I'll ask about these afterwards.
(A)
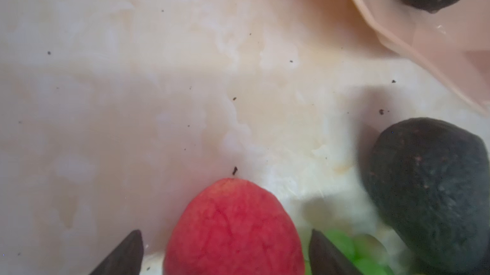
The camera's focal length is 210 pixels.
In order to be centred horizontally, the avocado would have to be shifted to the left.
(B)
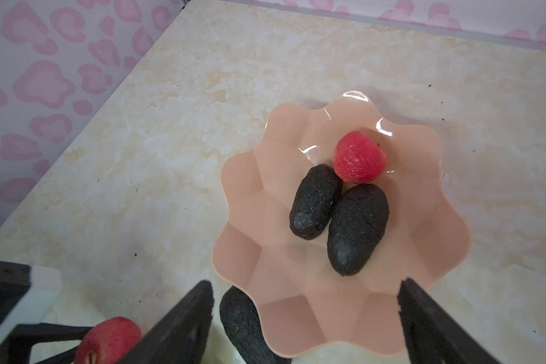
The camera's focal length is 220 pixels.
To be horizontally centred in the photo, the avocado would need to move left.
